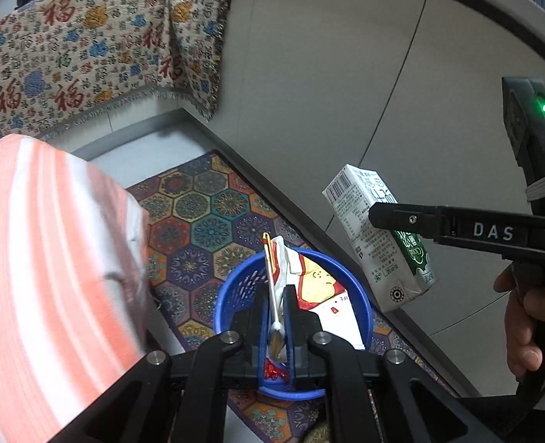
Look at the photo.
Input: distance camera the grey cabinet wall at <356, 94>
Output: 38.2 cm.
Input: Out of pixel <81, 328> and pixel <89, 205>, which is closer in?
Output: Pixel <81, 328>.
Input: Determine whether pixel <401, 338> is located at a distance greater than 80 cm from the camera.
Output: No.
